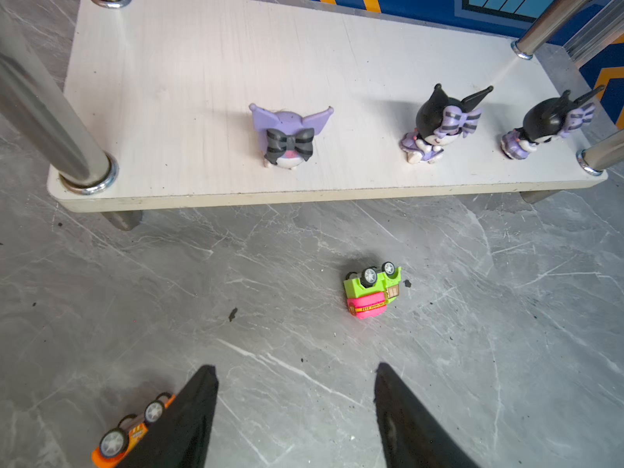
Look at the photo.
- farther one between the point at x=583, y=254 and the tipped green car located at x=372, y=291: The point at x=583, y=254
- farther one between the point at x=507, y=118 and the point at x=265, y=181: The point at x=507, y=118
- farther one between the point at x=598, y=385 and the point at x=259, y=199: The point at x=598, y=385
